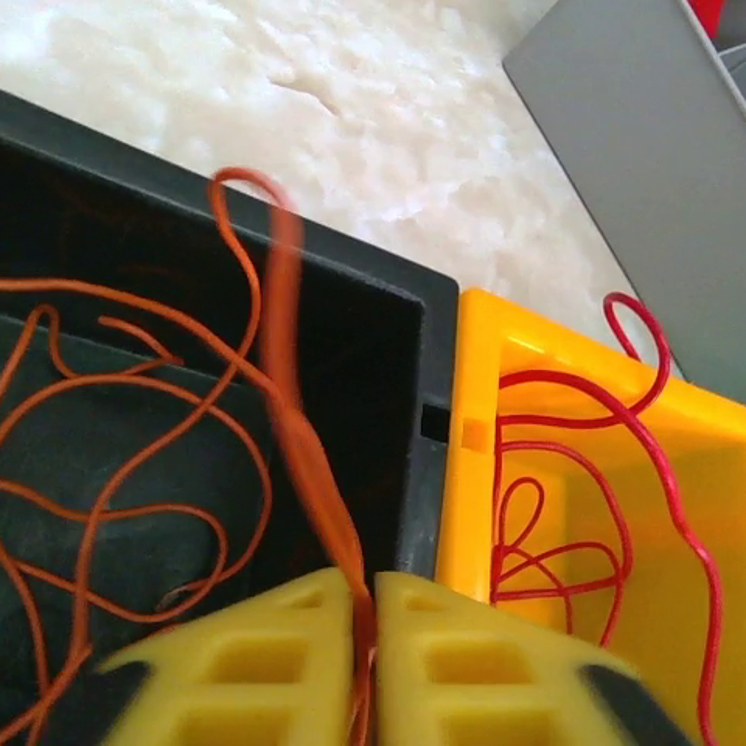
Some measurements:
Figure out the three-component gripper-frame offset to the black bin at pixel (341, 257). Answer in millimetres. Answer in a sentence.
The fingertips will meet the black bin at pixel (341, 257) after a gripper-frame move of 5mm to the left, 40mm up and 53mm forward.
